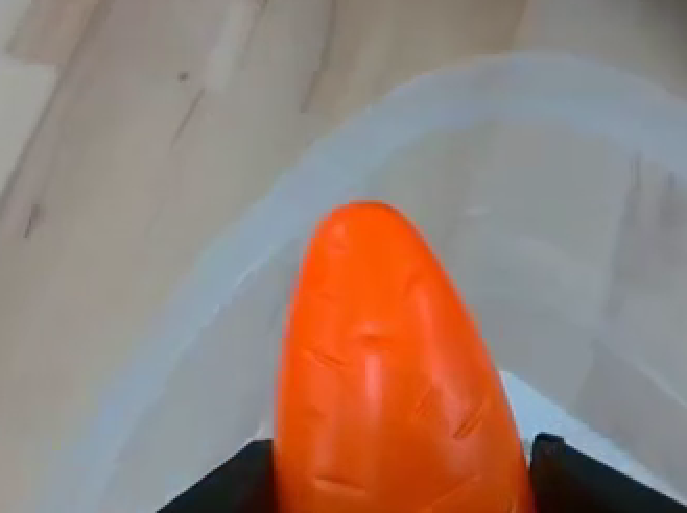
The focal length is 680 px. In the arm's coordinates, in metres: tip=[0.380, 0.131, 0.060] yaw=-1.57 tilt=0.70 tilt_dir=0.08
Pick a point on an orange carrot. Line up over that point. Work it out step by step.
Orange carrot: pixel (406, 461)
Spot straight below the gripper: (401, 471)
Gap right in the picture ≈ 0.000 m
Gap up in the picture ≈ -0.004 m
Picture right, in the arm's axes = (cos(yaw), sin(yaw)) = (cos(-1.57), sin(-1.57)) = (0.001, -1.000)
Picture up, in the arm's axes = (-sin(yaw), cos(yaw)) = (1.000, 0.001)
Move = gap right × picture right + gap up × picture up = 0.000 × (0.001, -1.000) + (-0.004) × (1.000, 0.001) = (-0.004, 0.000) m
New position = tip + move = (0.380, 0.131) + (-0.004, 0.000) = (0.376, 0.131) m
Distance to move = √((-0.004)² + 0.000²) = 0.004 m
Lined up before the move (within 0.02 m)? 0.004 < 0.02, so yes
